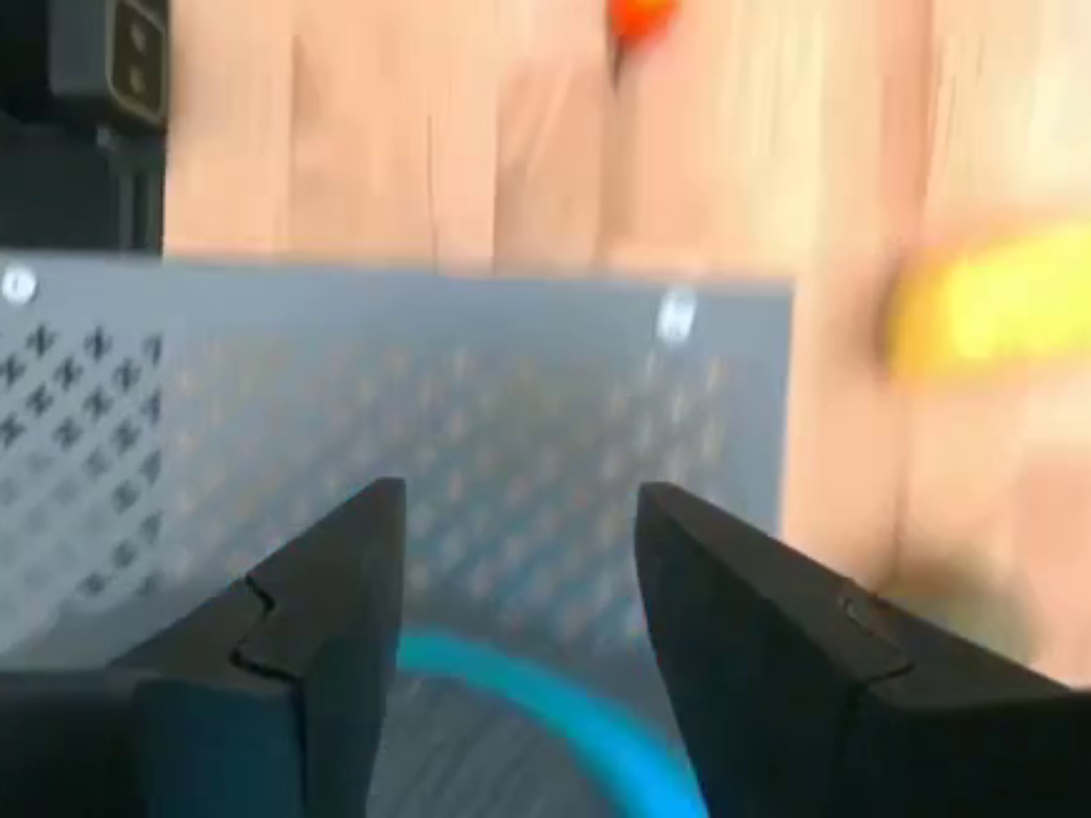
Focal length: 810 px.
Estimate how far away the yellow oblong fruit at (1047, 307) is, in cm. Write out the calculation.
Physical size: about 4.8 cm
Edges: (1031, 234), (1059, 357)
Apparent size = sqrt((1059 - 1031)^2 + (357 - 234)^2) = 126 px
Depth = focal length * physical size / apparent size = 810 * 4.8 / 126 = 30.9 cm
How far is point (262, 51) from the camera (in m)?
0.36
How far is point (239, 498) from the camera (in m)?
0.21
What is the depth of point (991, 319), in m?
0.31
